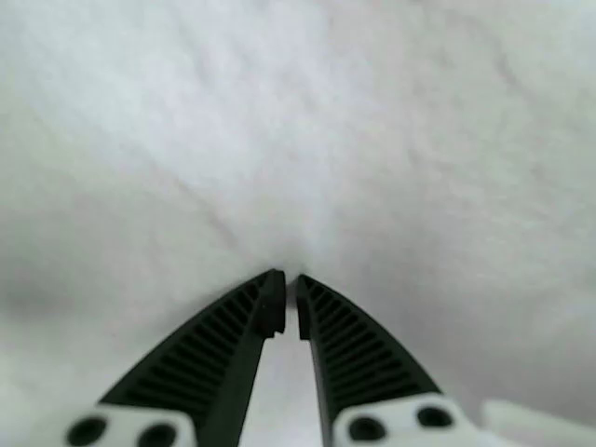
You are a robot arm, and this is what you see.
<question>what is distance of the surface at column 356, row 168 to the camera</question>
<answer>Somewhere near 14.5 cm.</answer>
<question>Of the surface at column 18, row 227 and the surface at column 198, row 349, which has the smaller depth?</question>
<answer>The surface at column 198, row 349, it seems.</answer>
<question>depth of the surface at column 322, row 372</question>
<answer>The camera is 9.2 cm from the surface at column 322, row 372.</answer>
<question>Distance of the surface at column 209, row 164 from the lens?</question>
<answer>It's 14.3 cm away.</answer>
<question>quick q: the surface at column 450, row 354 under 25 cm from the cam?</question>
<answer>Yes.</answer>
